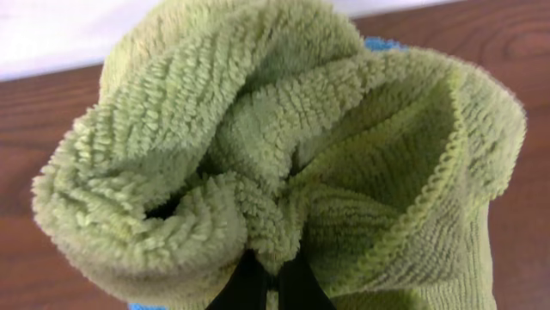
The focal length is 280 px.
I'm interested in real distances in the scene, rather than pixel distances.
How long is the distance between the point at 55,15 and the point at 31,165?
0.110 m

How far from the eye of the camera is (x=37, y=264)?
173 mm

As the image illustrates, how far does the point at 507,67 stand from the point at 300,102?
22.8cm

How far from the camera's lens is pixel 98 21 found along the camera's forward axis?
0.213 m

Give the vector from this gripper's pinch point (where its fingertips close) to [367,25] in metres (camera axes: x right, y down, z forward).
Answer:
(0.080, -0.142, 0.137)

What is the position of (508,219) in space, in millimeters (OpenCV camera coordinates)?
(155, 43, 181)

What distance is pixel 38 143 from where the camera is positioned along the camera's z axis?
0.199m

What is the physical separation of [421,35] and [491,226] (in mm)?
153

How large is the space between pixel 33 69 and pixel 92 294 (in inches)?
7.27

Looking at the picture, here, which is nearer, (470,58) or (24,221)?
(24,221)

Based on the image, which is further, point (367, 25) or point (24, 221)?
point (367, 25)

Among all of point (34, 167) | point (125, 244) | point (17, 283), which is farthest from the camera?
point (34, 167)

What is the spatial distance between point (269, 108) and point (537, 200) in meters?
0.210

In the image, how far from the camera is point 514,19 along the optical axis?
23.3 centimetres

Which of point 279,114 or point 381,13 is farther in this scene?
point 381,13

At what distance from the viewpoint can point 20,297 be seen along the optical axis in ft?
0.548

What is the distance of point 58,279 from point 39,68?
0.548ft

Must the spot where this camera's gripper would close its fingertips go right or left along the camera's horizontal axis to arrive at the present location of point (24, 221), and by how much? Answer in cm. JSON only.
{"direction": "left", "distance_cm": 16.2}

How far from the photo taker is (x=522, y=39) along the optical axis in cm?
22.7

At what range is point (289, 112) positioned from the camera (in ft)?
0.274

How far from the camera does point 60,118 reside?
205mm

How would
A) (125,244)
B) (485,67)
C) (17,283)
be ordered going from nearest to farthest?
(125,244)
(17,283)
(485,67)

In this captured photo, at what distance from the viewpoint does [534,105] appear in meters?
0.207

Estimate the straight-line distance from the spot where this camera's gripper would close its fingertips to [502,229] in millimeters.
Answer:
172

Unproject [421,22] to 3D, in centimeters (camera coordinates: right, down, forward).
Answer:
(12.5, -11.0, 23.2)

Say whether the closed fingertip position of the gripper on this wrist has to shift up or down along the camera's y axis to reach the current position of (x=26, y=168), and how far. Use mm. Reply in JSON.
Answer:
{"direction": "up", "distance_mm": 25}

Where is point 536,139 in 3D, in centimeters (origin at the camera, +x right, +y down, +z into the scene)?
(19.0, -1.0, 19.8)
